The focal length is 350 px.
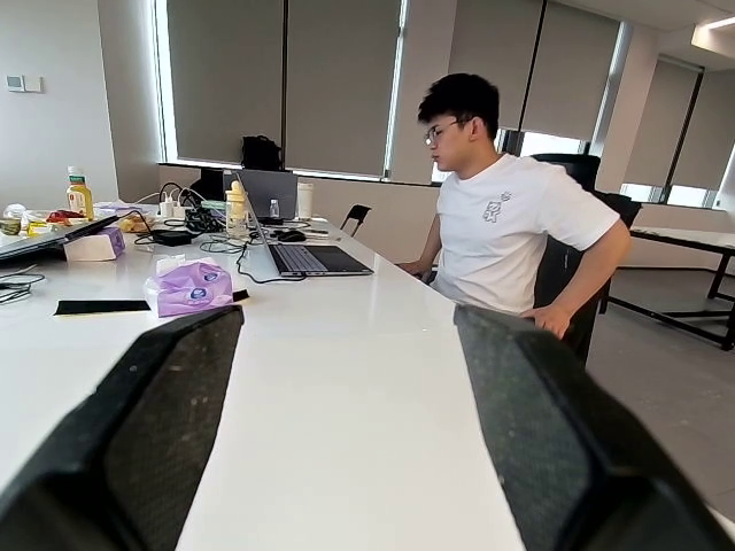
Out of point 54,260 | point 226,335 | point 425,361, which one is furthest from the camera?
point 54,260

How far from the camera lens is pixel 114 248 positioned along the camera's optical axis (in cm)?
82.3

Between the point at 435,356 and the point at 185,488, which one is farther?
the point at 435,356

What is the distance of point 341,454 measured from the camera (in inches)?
12.10

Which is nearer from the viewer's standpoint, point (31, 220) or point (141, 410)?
point (141, 410)

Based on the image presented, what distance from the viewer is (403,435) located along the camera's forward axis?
335 millimetres

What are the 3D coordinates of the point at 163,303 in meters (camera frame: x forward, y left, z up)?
(0.539, 0.296, -0.013)

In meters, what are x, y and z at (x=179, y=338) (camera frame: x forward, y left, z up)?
(0.072, 0.036, -0.009)

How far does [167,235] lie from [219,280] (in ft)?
1.906

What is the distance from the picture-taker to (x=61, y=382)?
0.368 meters

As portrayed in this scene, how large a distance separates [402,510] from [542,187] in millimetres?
848

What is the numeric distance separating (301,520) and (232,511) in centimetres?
4.9

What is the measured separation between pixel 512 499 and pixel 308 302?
0.595m

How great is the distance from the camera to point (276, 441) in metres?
0.315

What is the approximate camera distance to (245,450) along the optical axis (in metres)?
0.303

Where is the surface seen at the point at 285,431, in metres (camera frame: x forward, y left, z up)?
(0.328, 0.067, -0.128)

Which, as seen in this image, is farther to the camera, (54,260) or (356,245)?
(356,245)

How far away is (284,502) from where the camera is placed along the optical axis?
0.258m

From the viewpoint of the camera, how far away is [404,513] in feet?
0.843

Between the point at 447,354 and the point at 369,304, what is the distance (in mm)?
207

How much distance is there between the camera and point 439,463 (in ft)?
1.006

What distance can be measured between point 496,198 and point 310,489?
2.839 ft

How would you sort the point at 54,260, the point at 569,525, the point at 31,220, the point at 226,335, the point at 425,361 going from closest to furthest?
the point at 569,525, the point at 226,335, the point at 425,361, the point at 54,260, the point at 31,220
